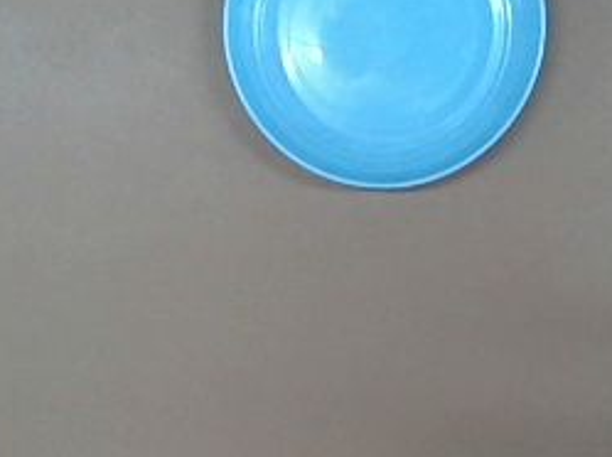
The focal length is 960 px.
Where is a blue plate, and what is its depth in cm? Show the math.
Location: (384, 8)
Edge pixels: (224, 23), (544, 23)
Size in the image = 544 − 224 = 320 px
Actual size ≈ 19.8 cm
Distance from the camera = focal length × actual size / size in the image = 960 × 19.8 / 320 = 59.4 cm
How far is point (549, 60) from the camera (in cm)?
61.4
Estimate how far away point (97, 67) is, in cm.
61.6
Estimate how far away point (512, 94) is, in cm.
59.7
